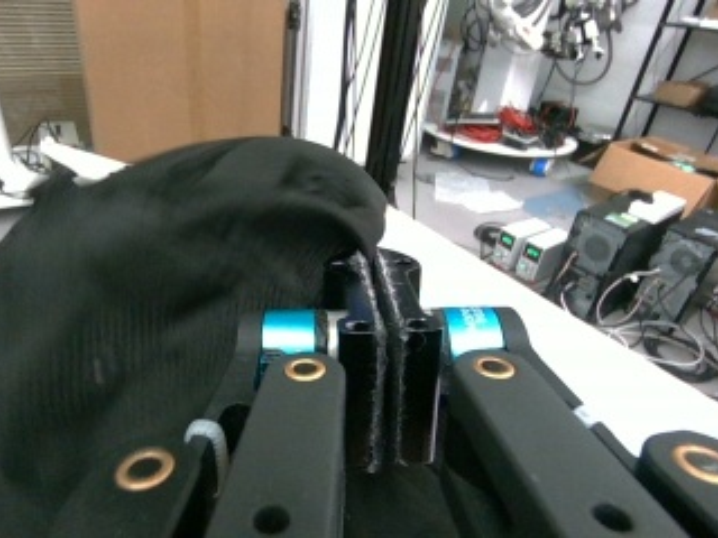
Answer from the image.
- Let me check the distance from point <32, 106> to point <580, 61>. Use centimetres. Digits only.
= 314
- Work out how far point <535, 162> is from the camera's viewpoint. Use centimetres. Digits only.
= 307
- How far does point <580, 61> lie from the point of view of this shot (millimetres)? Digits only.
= 3201
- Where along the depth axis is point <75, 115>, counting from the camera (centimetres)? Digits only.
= 221
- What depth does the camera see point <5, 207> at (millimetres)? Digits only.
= 1716
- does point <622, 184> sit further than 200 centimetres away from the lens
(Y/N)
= Y
